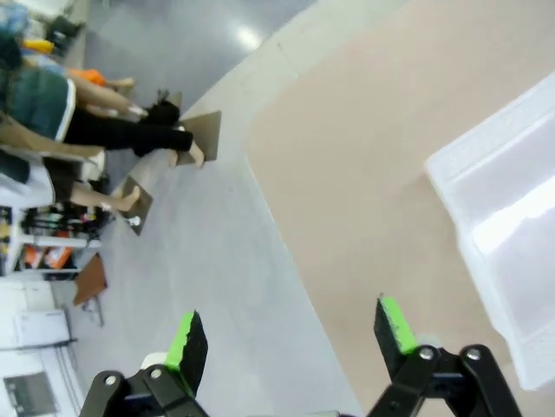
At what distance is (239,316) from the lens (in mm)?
1399

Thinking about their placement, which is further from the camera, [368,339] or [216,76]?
[216,76]

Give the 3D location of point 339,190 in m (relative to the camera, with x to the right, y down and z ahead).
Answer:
(0.069, -0.025, 0.342)

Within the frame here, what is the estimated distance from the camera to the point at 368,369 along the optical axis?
12.13 inches

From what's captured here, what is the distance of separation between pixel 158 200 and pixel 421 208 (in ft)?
5.573

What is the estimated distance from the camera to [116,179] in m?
2.039

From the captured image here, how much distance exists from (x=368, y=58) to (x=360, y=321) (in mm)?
300

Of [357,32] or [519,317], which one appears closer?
[519,317]

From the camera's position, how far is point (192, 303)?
155.7cm

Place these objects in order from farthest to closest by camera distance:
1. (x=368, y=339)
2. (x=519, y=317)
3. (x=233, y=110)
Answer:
1. (x=233, y=110)
2. (x=368, y=339)
3. (x=519, y=317)

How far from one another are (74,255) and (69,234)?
1.408 ft

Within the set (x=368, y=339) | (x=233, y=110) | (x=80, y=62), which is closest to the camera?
(x=368, y=339)

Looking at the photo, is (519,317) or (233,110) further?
(233,110)

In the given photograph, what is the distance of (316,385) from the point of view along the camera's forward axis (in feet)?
3.864

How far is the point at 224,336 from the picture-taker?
143.9 centimetres

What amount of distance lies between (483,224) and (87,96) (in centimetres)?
169.5

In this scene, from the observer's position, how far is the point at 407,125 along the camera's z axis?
0.306 meters

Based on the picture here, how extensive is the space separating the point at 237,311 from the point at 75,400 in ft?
7.614

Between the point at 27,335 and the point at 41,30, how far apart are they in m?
3.576

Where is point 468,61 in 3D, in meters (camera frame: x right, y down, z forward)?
(0.210, -0.166, 0.271)

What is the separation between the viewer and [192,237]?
1595 millimetres

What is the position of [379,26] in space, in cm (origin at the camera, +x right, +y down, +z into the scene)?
(12.6, -22.9, 32.5)

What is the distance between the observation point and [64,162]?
131.2cm
